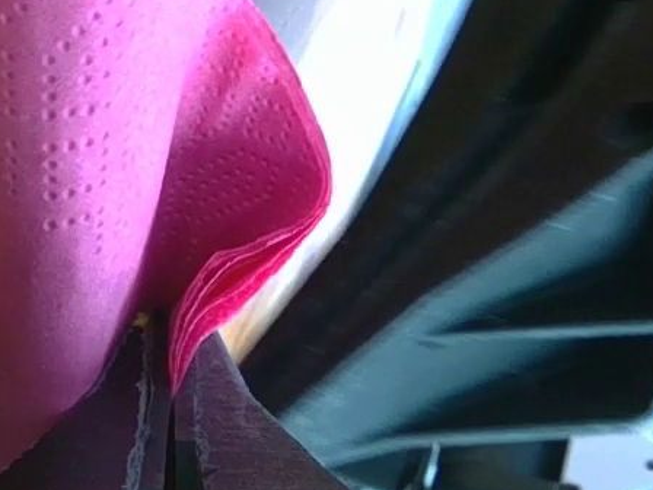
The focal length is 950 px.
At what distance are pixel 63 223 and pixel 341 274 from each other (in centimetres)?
7.7

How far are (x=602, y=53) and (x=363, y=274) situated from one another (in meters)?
0.050

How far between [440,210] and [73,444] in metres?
0.085

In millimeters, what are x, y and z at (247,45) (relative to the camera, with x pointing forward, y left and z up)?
(112, 10, 24)

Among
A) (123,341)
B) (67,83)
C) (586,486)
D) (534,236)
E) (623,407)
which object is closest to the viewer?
(67,83)

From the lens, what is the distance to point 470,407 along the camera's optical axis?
0.577ft

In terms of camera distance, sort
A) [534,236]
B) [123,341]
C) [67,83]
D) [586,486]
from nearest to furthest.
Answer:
[67,83] < [123,341] < [534,236] < [586,486]

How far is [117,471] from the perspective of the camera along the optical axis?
0.273 ft

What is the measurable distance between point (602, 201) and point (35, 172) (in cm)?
9.8

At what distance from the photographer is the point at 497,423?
0.577 feet

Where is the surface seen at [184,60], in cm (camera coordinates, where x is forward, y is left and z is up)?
(9.6, 1.5, 1.9)

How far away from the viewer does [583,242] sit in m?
0.165

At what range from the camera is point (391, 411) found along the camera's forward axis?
16.5 centimetres

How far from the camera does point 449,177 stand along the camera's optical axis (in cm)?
16.1

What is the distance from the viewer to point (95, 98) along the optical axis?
0.082m

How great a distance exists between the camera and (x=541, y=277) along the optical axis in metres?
0.165

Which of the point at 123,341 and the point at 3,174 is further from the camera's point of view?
the point at 123,341

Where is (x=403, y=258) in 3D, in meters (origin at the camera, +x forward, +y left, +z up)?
(0.157, -0.012, -0.002)

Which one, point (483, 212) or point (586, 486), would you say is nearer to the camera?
point (483, 212)

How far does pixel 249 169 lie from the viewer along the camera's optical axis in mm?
118

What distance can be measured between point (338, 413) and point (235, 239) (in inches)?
1.92

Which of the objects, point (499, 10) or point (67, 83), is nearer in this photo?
point (67, 83)
